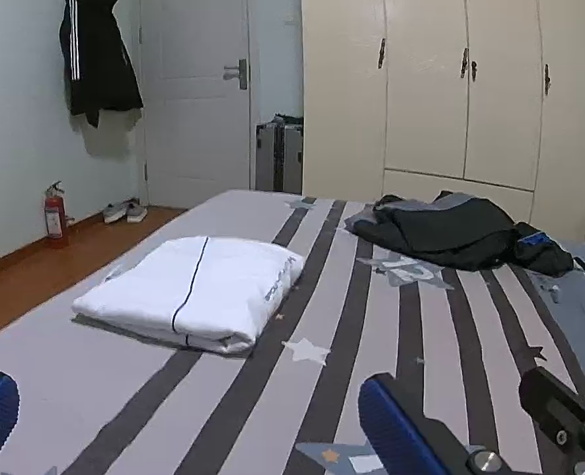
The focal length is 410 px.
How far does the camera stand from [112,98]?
85.09 inches

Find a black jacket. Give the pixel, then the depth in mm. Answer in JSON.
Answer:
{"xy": [98, 58], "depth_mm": 1971}

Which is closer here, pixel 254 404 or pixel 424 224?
pixel 254 404

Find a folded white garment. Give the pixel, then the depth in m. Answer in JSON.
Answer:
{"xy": [200, 292], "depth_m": 0.622}

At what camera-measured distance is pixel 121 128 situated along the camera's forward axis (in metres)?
2.479

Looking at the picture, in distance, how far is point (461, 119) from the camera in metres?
1.740

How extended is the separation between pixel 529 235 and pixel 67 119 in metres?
2.249

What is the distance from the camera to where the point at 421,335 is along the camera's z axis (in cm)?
63.4

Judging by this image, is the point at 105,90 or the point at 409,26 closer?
the point at 409,26

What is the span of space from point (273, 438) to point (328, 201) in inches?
40.20

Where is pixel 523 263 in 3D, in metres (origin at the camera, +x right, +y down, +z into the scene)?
(0.611, 0.060, 0.929)

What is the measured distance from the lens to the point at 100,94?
2052mm

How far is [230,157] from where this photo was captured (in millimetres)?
2567

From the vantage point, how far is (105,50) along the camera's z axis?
2.013 meters

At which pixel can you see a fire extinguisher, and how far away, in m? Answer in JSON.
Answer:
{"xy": [55, 213], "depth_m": 1.929}

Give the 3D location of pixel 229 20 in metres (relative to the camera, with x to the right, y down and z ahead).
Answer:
(-0.327, -1.368, 2.269)

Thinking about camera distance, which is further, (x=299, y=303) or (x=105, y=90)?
(x=105, y=90)

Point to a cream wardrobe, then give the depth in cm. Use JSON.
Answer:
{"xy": [445, 38], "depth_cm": 163.7}

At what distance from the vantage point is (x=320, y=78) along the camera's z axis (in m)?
1.824

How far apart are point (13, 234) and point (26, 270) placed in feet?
0.712

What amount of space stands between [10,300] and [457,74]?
7.475ft
